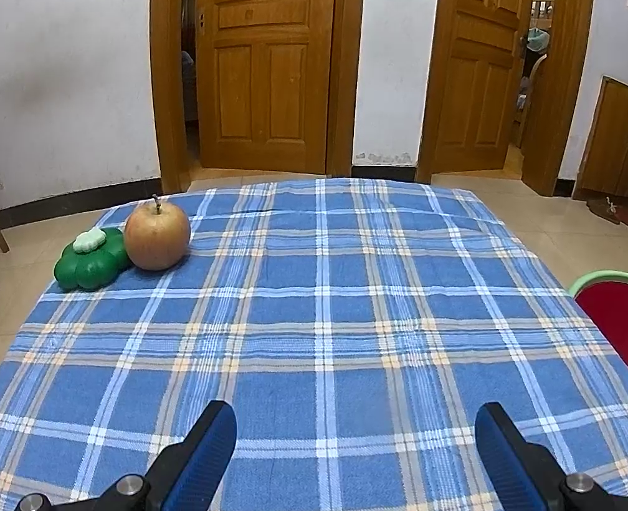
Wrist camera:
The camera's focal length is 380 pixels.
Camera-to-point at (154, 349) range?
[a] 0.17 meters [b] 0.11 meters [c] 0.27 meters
[c] 0.27 meters

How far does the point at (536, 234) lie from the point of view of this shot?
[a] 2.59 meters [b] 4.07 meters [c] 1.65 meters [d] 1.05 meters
[c] 1.65 meters

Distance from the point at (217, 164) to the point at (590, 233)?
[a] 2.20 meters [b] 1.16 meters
[a] 2.20 meters

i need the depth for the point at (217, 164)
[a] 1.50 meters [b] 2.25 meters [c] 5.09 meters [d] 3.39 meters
[b] 2.25 meters

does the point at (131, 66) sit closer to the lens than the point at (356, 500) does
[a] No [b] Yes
[a] No

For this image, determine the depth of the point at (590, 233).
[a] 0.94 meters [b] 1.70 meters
[b] 1.70 meters

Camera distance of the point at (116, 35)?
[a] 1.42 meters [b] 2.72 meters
[a] 1.42 meters

